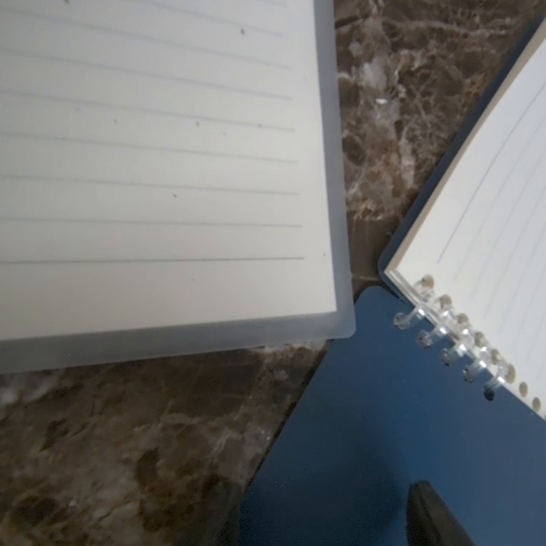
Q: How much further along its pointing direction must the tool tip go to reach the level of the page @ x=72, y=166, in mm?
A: Roughly 24 mm
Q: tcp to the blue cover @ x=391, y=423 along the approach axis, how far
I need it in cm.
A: Roughly 2.4 cm
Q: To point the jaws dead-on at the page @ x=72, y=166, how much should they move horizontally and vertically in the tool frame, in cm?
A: 5.7 cm to the left, 7.6 cm up
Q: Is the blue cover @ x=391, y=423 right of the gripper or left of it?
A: Right
